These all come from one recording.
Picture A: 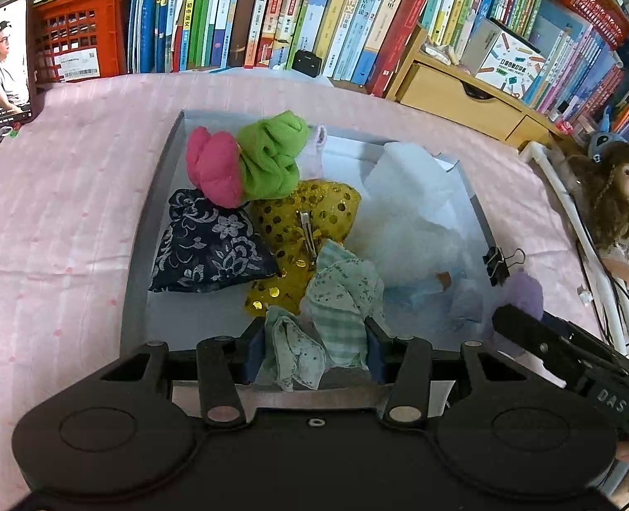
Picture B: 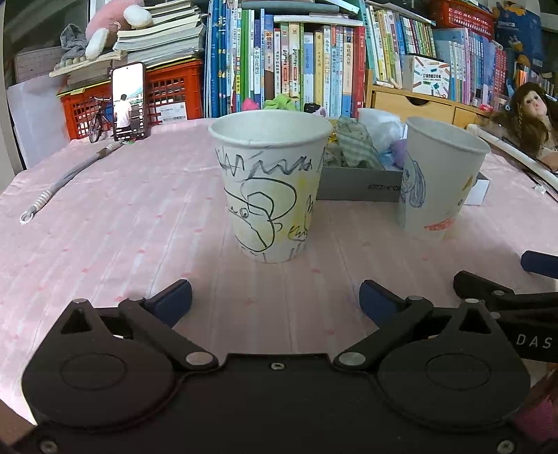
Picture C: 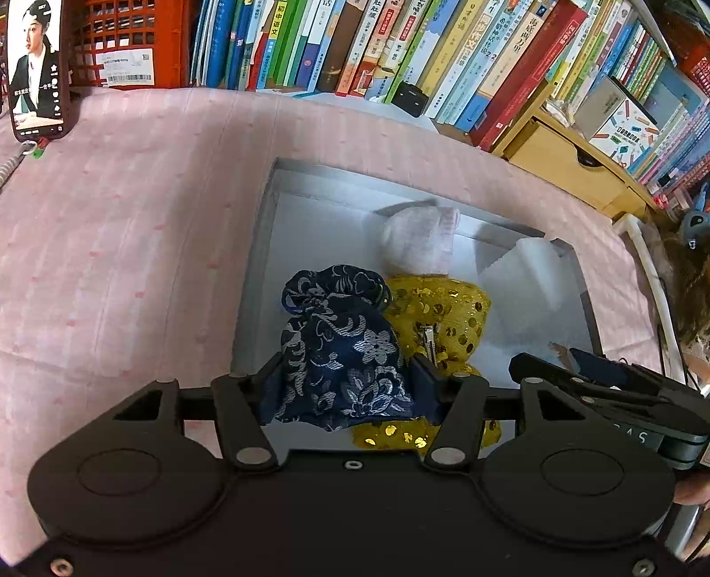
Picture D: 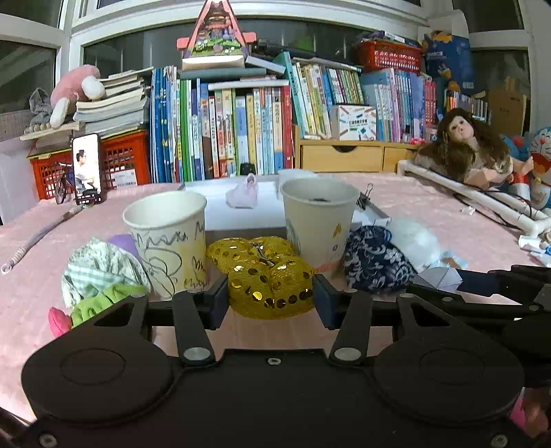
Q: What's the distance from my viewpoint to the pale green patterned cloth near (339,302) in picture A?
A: Maybe 13.2 cm.
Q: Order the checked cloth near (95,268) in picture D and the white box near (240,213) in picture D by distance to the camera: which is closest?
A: The checked cloth, I think.
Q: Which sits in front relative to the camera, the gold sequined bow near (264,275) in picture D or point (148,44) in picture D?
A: The gold sequined bow near (264,275) in picture D, I think.
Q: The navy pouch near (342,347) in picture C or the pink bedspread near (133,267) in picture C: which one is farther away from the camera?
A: The pink bedspread lies farther out.
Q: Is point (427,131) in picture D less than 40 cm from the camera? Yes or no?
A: No.
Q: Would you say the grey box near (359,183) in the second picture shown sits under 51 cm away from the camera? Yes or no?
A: Yes.
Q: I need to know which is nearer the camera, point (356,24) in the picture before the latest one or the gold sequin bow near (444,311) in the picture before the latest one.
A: the gold sequin bow near (444,311) in the picture before the latest one
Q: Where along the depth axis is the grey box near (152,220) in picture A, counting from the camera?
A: Its depth is about 18.7 cm.
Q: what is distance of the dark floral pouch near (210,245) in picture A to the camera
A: 17.8 cm from the camera.
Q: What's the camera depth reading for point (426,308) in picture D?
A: 7.8 cm from the camera.
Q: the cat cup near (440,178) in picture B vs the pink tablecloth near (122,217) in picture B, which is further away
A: Probably the pink tablecloth.
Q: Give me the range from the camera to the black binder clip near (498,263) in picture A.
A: It's roughly 25.1 cm from the lens.
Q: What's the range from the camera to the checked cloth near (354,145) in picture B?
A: 21.5 cm or so.
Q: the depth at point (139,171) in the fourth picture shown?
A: 54.8 cm or so.
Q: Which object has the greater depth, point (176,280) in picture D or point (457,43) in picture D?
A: Point (457,43) in picture D, I'd say.
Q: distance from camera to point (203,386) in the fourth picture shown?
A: Approximately 4.7 cm.
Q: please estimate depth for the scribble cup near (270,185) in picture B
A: About 13.7 cm from the camera.
